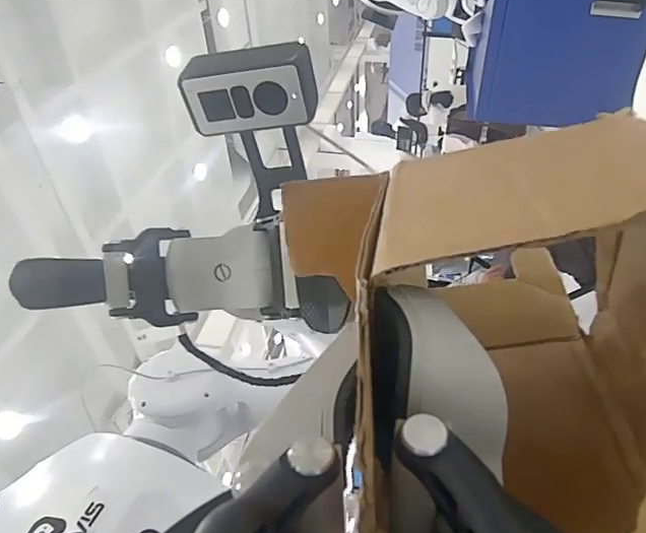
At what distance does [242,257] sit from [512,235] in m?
0.17

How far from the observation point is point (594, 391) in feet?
0.51

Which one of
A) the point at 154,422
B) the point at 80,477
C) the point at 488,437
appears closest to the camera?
the point at 488,437

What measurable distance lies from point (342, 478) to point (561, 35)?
3.858ft

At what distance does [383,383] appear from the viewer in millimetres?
106

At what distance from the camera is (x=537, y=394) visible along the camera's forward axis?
16.5 centimetres

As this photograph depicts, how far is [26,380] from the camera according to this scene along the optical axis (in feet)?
11.65

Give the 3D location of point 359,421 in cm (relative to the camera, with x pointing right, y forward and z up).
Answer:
(0.9, 9.8, -3.2)

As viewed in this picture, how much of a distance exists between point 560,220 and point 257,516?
7.7 cm

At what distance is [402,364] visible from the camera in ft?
0.33

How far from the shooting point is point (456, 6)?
1816 millimetres

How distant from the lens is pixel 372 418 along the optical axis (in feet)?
0.33

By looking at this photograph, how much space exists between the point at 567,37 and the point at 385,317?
3.750ft

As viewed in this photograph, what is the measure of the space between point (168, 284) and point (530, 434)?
0.18m

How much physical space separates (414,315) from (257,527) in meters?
0.05

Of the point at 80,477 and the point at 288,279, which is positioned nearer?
the point at 288,279

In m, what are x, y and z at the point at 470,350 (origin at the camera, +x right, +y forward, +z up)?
(0.032, 0.097, -0.017)

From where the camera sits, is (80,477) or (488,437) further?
(80,477)

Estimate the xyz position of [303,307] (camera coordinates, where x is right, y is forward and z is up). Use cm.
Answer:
(-0.5, 22.8, -1.8)

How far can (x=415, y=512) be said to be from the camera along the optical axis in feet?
0.27

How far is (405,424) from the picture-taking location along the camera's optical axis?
0.276ft

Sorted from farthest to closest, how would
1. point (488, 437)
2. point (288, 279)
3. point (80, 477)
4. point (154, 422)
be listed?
point (154, 422)
point (80, 477)
point (288, 279)
point (488, 437)

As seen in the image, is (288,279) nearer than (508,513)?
No
